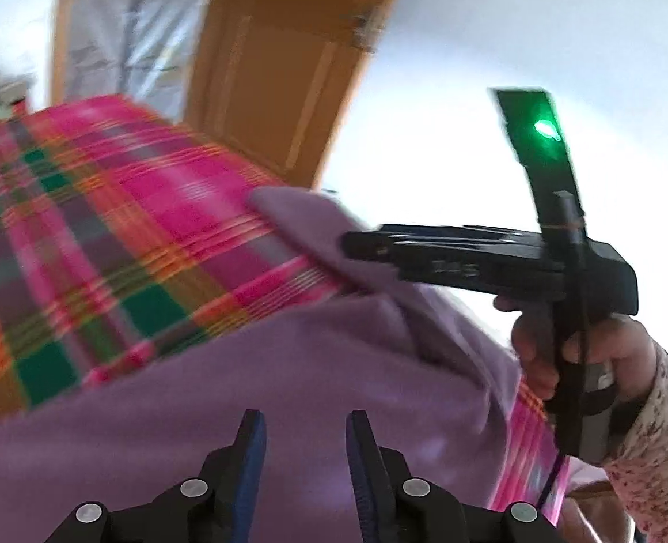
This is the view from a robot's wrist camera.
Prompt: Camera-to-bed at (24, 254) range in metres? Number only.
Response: 0.182

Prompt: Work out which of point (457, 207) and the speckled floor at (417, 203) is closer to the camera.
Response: not in the image

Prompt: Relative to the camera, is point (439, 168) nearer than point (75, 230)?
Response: no

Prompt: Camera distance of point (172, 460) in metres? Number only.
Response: 0.127

